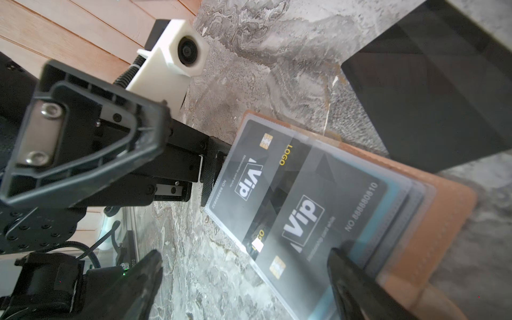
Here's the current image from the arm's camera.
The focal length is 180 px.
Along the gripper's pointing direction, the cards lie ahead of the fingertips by 0.023m.
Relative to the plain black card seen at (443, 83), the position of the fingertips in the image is lower.
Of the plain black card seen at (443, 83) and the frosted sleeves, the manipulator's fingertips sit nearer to the frosted sleeves.
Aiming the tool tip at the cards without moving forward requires 0.039m right and 0.007m up.
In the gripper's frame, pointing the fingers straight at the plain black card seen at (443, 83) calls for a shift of 0.101m right and 0.078m up.
